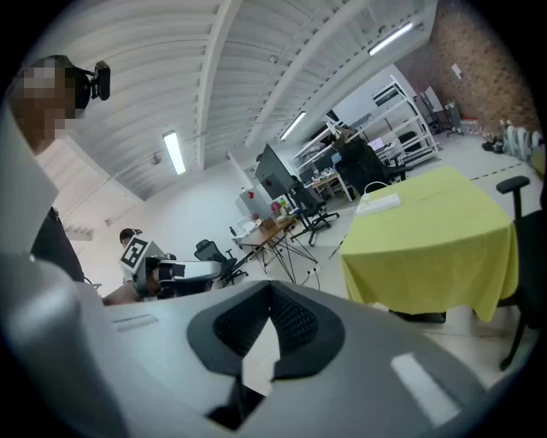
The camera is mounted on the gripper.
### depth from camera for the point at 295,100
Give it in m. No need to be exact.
Its depth is about 2.7 m.

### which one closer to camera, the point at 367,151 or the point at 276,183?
Going with the point at 367,151.

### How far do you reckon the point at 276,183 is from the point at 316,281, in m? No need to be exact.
Roughly 1.6 m in a straight line.

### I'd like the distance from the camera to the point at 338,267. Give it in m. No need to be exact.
It's roughly 1.3 m from the lens.

